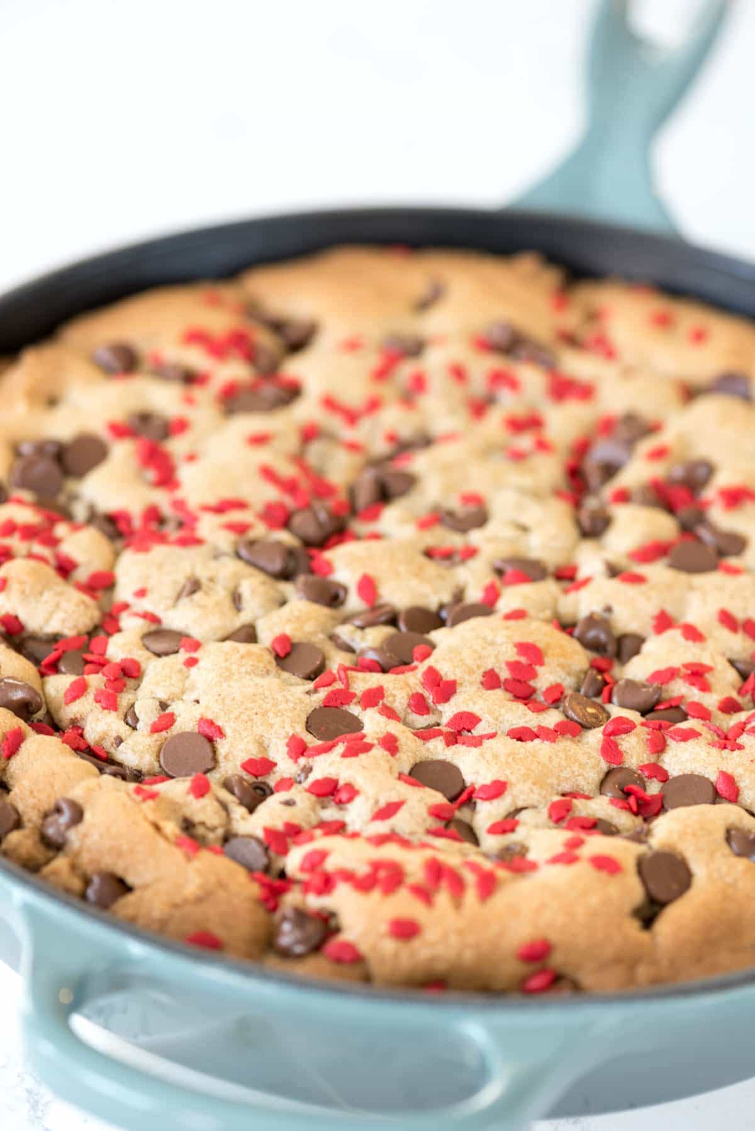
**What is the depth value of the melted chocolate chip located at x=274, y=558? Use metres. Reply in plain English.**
From the viewpoint of this photo, the melted chocolate chip located at x=274, y=558 is 0.399 m away.

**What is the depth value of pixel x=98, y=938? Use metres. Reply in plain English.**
From the viewpoint of this photo, pixel x=98, y=938 is 0.313 m away.

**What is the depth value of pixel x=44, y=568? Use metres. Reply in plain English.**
From the viewpoint of this photo, pixel x=44, y=568 is 0.394 m away.

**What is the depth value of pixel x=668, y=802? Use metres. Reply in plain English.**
From the viewpoint of this photo, pixel x=668, y=802 is 0.360 m away.

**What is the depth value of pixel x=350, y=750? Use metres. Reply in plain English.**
From the viewpoint of this photo, pixel x=350, y=750 is 0.357 m away.

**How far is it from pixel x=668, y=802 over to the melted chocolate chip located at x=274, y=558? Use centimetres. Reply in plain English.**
From pixel x=668, y=802 to the melted chocolate chip located at x=274, y=558 it is 9.5 cm.

